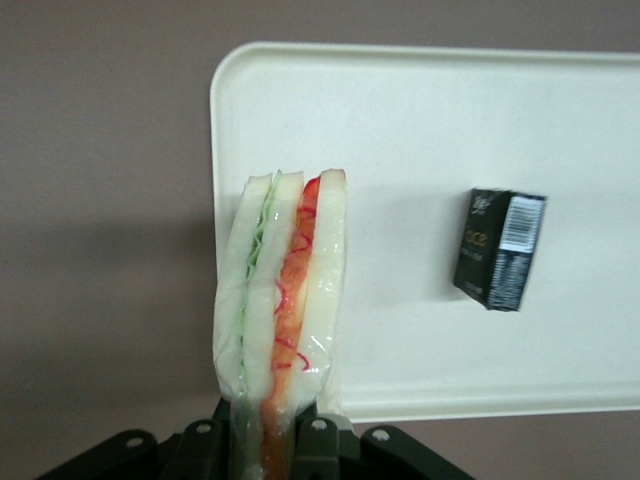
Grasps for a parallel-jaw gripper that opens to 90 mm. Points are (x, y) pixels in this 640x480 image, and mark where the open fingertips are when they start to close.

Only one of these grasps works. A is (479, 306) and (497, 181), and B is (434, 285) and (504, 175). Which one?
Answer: A

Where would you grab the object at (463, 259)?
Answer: [[479, 306], [504, 182]]

